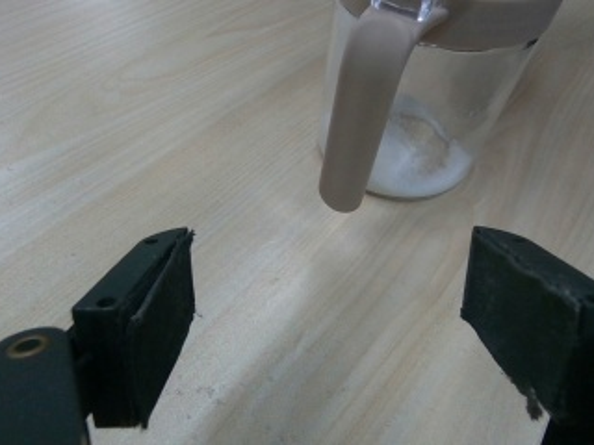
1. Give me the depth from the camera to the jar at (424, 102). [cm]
15.0
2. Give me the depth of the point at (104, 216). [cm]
17.5
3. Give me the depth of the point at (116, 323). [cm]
6.4
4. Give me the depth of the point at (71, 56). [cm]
24.9
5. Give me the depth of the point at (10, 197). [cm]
17.7
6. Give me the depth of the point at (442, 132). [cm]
16.2
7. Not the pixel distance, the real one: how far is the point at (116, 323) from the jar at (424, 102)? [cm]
13.0
